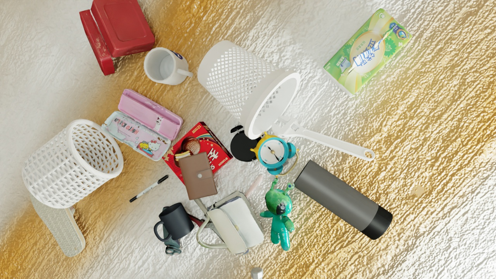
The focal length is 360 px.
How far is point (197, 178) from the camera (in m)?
0.971
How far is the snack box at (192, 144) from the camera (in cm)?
100.0
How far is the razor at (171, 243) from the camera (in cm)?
103.6
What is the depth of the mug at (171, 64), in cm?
96.8
